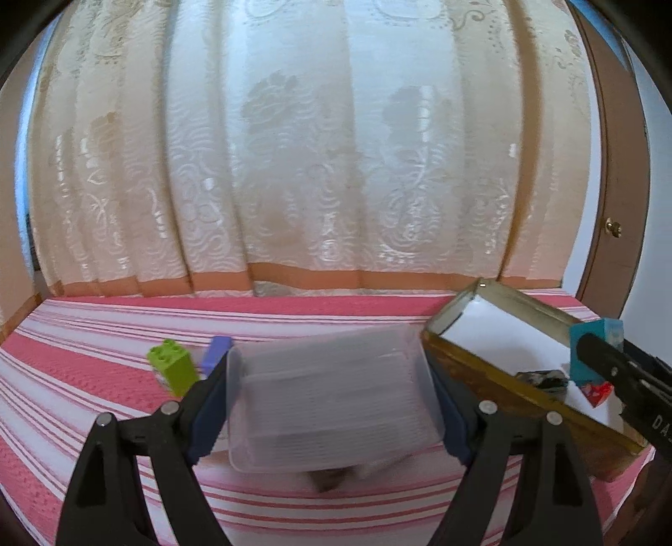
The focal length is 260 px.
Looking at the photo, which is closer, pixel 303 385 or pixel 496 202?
pixel 303 385

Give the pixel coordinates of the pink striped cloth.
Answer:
[84, 370]

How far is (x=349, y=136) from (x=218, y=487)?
356 mm

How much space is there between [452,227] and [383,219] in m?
0.107

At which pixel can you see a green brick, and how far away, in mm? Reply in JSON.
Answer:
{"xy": [174, 370], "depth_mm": 177}

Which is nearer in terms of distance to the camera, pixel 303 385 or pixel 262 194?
pixel 303 385

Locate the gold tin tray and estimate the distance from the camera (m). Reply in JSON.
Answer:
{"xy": [525, 403], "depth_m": 0.142}

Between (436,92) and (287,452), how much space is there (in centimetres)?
38.2

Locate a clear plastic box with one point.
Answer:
(332, 399)

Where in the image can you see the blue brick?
(579,363)

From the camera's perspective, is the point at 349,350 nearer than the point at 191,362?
Yes

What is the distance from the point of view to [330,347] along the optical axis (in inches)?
3.83

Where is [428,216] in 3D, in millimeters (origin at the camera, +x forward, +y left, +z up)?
(327, -138, 98)

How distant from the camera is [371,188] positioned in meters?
0.319

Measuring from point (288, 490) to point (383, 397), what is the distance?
0.111 metres

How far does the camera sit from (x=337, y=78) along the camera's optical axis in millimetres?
225

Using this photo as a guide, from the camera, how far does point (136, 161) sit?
225 mm

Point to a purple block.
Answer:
(216, 355)

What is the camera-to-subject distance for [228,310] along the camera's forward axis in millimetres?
321

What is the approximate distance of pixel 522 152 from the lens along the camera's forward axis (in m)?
0.293

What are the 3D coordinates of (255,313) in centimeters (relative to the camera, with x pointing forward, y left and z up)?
(31.9, 9.3, -3.4)

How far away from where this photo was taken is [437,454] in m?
0.151

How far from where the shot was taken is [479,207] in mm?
344
